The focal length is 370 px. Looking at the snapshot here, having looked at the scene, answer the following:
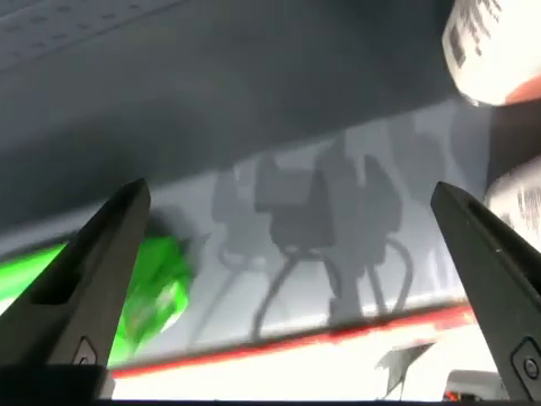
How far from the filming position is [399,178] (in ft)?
0.89

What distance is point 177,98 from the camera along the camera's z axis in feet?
1.06

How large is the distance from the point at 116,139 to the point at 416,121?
249mm

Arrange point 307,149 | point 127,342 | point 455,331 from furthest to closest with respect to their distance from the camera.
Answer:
1. point 307,149
2. point 455,331
3. point 127,342

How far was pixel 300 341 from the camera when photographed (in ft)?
0.87

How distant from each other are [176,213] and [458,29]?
23.6cm

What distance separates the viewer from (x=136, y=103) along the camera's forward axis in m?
0.33

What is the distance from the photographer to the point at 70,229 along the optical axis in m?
0.32

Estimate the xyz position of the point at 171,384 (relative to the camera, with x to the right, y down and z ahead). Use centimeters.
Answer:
(-7.5, 13.8, 28.3)

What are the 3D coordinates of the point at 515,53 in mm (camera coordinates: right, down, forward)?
(133, -81, 204)

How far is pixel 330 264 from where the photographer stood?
270 mm

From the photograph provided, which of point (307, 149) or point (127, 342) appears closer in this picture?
point (127, 342)

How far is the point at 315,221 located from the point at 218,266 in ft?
0.27

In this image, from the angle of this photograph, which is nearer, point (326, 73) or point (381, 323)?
point (381, 323)

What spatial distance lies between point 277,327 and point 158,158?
0.556 feet

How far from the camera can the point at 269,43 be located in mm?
311

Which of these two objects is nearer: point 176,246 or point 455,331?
point 455,331

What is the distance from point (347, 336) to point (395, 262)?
0.06 meters

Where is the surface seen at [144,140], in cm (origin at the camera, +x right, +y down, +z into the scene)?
(-10.8, -5.4, 32.3)

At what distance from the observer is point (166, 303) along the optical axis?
258mm

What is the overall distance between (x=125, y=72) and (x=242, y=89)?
11.5 centimetres

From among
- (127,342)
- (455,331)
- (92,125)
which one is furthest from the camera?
(92,125)

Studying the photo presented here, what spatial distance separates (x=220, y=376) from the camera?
27.5cm
